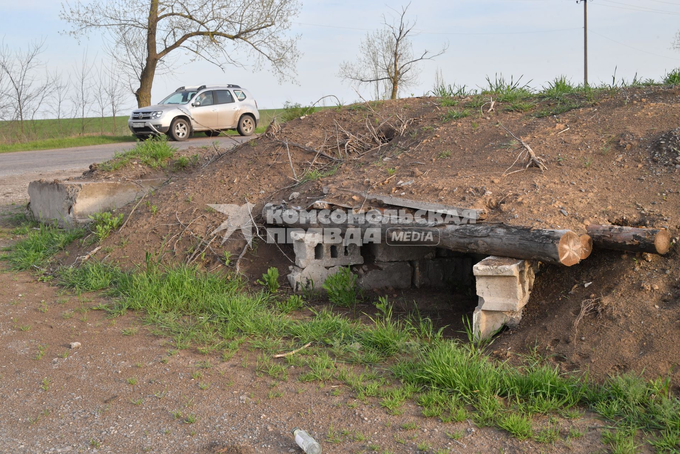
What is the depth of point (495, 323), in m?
4.105
